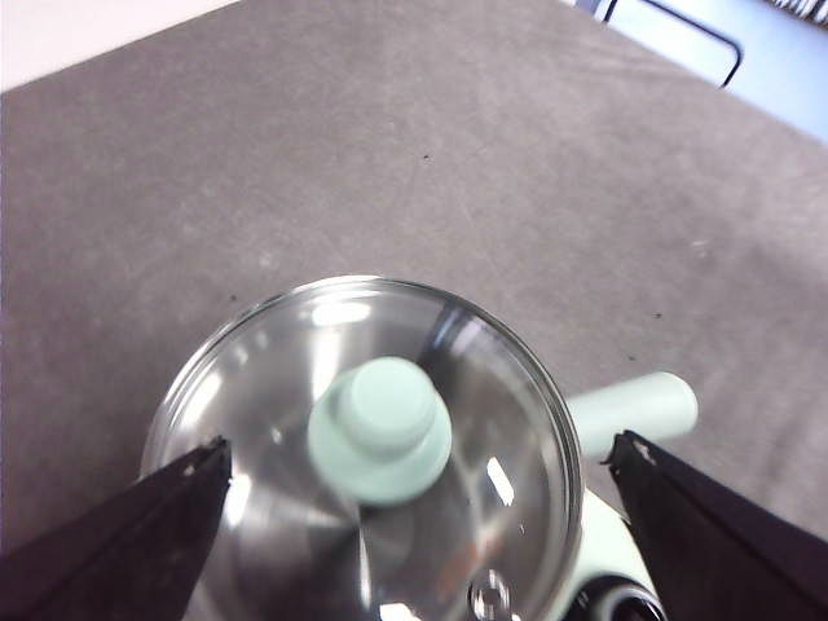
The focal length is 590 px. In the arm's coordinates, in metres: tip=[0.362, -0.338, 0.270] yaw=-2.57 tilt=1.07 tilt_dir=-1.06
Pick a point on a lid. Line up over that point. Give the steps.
Lid: pixel (362, 454)
Spot straight below the gripper: (396, 589)
Offset right in the picture ≈ -0.014 m
Offset up in the picture ≈ 0.032 m
Picture right, in the arm's axes = (cos(yaw), sin(yaw)) = (cos(-2.57), sin(-2.57)) = (-0.841, -0.541)
Picture up, in the arm's axes = (-sin(yaw), cos(yaw)) = (0.541, -0.841)
Move = offset right * picture right + offset up * picture up = -0.014 * (-0.841, -0.541) + 0.032 * (0.541, -0.841) = (0.029, -0.019) m
New position = tip + move = (0.362, -0.338) + (0.029, -0.019) = (0.391, -0.357) m
Length of the move = sqrt(0.029^2 + (-0.019)^2) = 0.035 m
Lined up before the move (within 0.02 m)? 0.035 >= 0.02, so no
